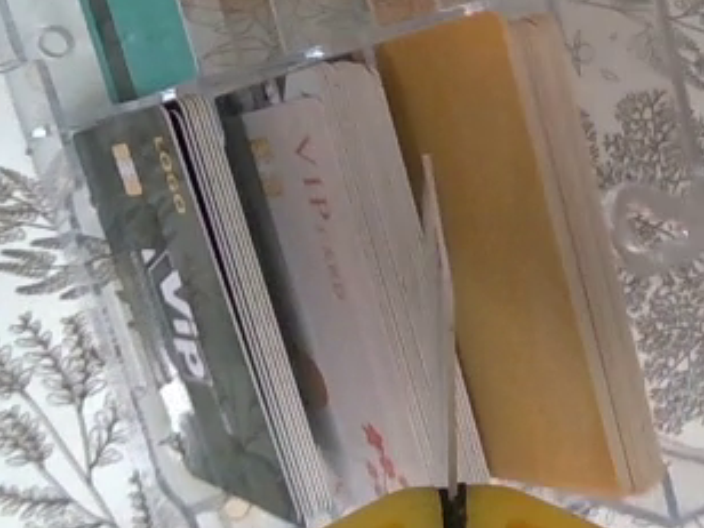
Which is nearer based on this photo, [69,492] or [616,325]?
[616,325]

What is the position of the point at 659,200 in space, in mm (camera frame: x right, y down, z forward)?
(96, -20, 269)

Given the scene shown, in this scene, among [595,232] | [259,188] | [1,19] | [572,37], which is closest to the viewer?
[595,232]

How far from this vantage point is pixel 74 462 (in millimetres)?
218

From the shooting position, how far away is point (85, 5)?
0.203 meters

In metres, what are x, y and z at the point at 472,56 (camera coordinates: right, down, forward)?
(0.020, -0.034, 0.144)

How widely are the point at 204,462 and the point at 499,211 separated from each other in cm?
10.2

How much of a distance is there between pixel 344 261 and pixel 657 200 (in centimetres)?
14.5

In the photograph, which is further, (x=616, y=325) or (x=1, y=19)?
(x=1, y=19)

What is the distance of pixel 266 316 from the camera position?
172 mm

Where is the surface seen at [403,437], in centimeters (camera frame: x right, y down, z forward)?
(1.0, 3.2, 16.9)

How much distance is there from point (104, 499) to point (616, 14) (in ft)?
0.632

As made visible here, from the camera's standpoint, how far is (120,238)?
20.4cm

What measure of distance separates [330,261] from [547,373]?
4.4 cm

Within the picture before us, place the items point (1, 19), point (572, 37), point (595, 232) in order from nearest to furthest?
point (595, 232), point (1, 19), point (572, 37)

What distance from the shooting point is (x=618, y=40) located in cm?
25.9

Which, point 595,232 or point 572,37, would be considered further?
point 572,37

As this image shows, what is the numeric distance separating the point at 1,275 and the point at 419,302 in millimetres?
102

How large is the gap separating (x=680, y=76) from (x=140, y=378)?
18.1 cm

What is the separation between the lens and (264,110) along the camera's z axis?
164 mm

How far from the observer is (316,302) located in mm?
169

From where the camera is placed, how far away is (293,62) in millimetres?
157

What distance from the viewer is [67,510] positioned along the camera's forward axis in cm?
21.8
